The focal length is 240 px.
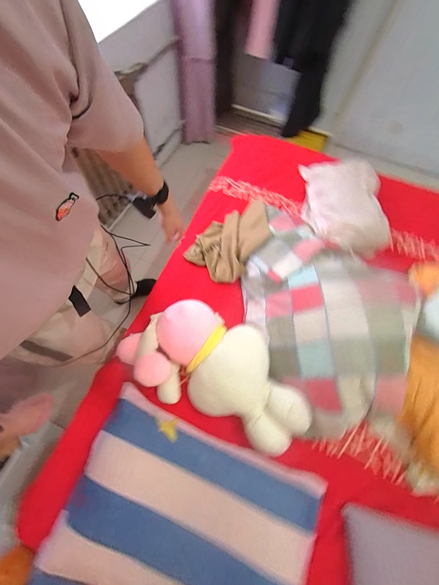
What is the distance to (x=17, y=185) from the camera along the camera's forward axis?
0.197m

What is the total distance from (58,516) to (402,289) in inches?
48.34

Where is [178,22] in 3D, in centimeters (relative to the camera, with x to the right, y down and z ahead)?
(-23.3, -150.9, 122.6)

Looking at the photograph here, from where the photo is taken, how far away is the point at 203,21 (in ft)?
3.907

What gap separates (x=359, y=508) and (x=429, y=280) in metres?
0.913

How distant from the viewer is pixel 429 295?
0.997m

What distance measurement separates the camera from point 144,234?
1.462 meters

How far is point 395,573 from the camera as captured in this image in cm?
70.9

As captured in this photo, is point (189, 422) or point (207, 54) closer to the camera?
point (189, 422)

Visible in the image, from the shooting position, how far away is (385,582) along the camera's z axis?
27.57 inches

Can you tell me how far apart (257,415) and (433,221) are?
4.930 feet

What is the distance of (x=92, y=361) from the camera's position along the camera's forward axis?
0.884 metres

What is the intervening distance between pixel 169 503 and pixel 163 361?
0.372 m

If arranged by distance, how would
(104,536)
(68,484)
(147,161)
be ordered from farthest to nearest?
1. (68,484)
2. (104,536)
3. (147,161)

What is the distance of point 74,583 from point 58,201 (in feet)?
3.059

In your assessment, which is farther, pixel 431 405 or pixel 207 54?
pixel 207 54

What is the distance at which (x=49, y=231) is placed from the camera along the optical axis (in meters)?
0.265

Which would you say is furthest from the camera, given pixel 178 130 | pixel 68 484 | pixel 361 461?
pixel 178 130

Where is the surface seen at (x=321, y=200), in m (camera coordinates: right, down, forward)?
(0.528, -0.487, 1.223)

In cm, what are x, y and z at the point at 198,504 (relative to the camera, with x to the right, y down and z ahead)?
(-6.1, 58.3, 69.9)

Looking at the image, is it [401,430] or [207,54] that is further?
[207,54]

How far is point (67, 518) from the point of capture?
66.7cm

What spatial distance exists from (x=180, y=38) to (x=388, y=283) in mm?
1714
